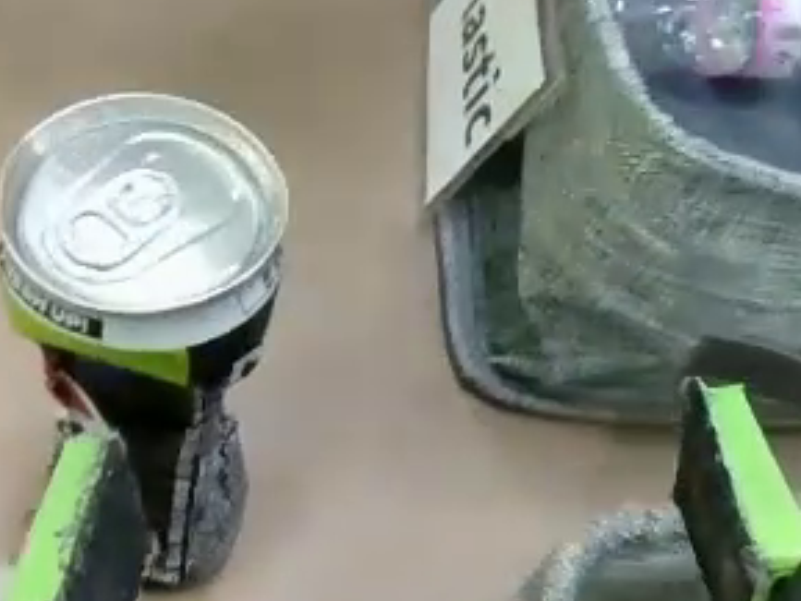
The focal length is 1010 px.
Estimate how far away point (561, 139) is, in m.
0.29
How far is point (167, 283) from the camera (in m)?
0.17
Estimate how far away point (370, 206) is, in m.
0.36
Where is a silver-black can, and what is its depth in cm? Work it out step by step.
Pixel: (145, 209)
Edges: (11, 322), (261, 352)
Apparent span = √((261 - 11)² + (352 - 322)²) = 252 px
True span ≈ 4.6 cm
Distance from the camera = focal length × true span / apparent span = 1010 × 4.6 / 252 = 18.4 cm
